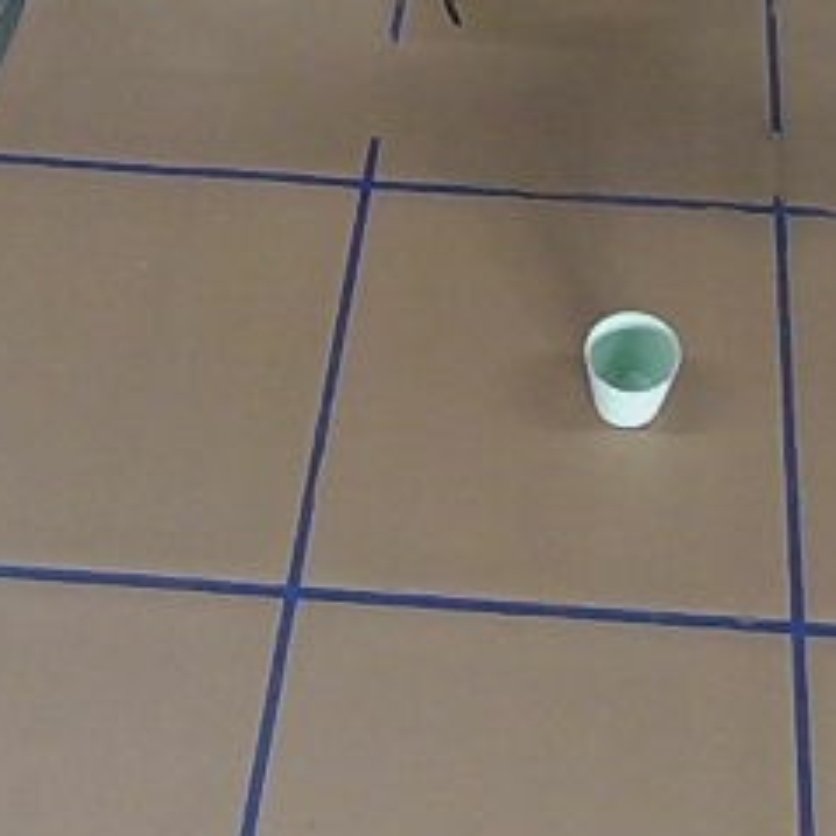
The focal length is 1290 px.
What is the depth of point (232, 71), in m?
1.34
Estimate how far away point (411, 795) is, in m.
0.94
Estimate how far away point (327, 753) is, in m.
0.95
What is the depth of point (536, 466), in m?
1.09
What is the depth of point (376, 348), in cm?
115.1
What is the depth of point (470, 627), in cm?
100.6
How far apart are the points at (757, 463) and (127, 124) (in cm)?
70.3
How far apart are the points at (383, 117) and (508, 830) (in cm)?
67.8
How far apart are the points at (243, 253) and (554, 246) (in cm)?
29.2
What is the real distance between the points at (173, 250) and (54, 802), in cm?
48.3
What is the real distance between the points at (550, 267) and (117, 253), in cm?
40.7
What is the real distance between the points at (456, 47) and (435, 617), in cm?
60.4
